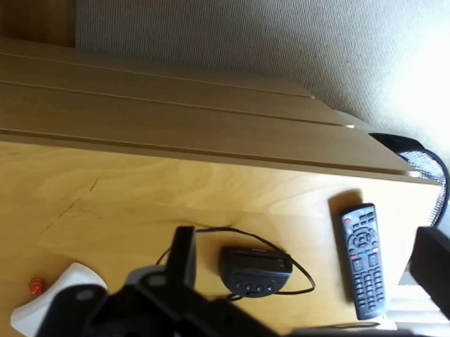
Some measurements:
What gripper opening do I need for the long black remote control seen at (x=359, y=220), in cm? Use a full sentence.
From the image, the width of the long black remote control seen at (x=359, y=220) is estimated at 4.7 cm.

